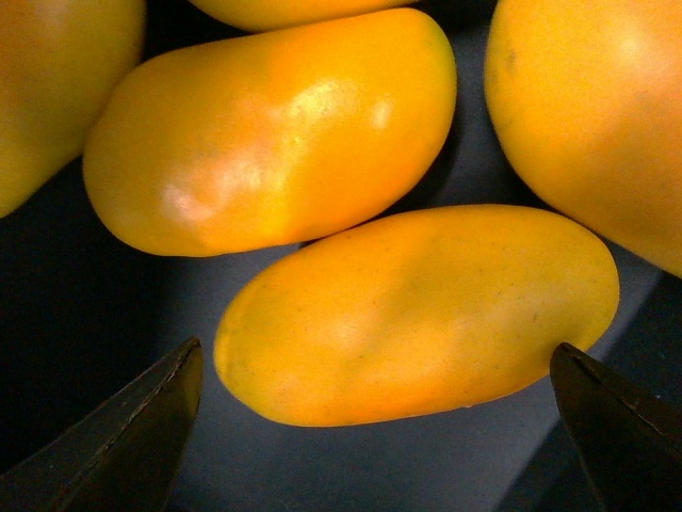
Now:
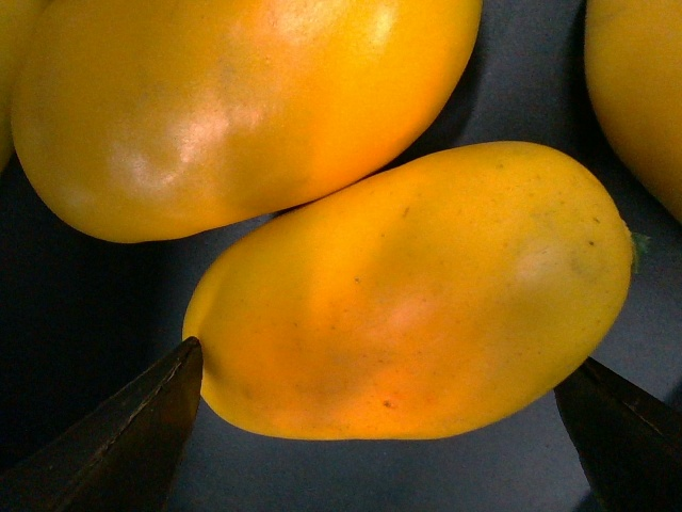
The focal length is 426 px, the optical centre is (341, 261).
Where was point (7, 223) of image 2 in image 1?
[54, 215]
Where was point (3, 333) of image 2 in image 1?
[42, 310]
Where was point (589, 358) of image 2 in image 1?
on the gripper
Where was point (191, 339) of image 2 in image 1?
on the gripper
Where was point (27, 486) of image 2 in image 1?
on the gripper
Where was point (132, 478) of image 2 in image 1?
on the gripper
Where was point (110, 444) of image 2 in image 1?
on the gripper
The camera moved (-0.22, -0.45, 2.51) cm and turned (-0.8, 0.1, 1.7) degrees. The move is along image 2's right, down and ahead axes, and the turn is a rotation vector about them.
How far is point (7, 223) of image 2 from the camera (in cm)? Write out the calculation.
Same point in image 1: (54, 215)
Lens distortion: small
Without the rotation = (54, 215) rotated by (0.8, -0.1, -1.7) degrees = (51, 217)
Shift in x = 51 − 7 = 44 px
Pixels from centre = 51 − 341 = -290 px
Depth = (focal length × move right − pixels from centre × move ahead) ÷ shift = (426 × (-0.22) − (-290) × 2.51) ÷ 44 = (-93.72 − (-727.9)) ÷ 44 = 634.18 ÷ 44 = 14.4 cm
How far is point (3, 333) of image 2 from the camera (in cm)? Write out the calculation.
Same point in image 1: (42, 310)
Lens distortion: small
Without the rotation = (42, 310) rotated by (0.8, -0.1, -1.7) degrees = (43, 313)
Shift in x = 43 − 3 = 40 px
Pixels from centre = 43 − 341 = -298 px
Depth = (focal length × move right − pixels from centre × move ahead) ÷ shift = (426 × (-0.22) − (-298) × 2.51) ÷ 40 = (-93.72 − (-747.98)) ÷ 40 = 654.26 ÷ 40 = 16.4 cm
